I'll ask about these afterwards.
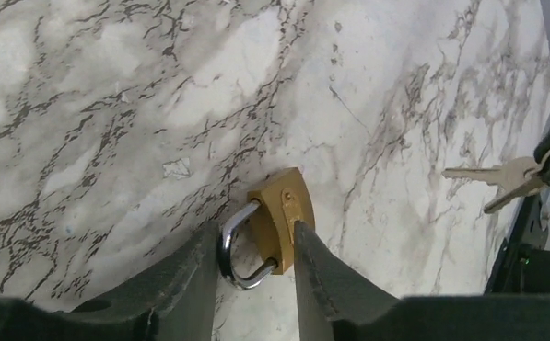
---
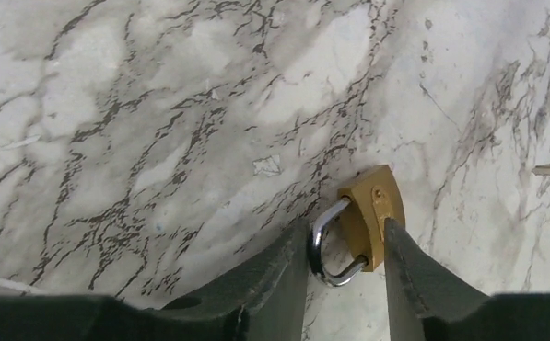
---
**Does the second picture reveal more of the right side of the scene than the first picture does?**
no

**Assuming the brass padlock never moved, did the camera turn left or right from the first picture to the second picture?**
left

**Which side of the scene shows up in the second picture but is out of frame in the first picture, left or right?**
left

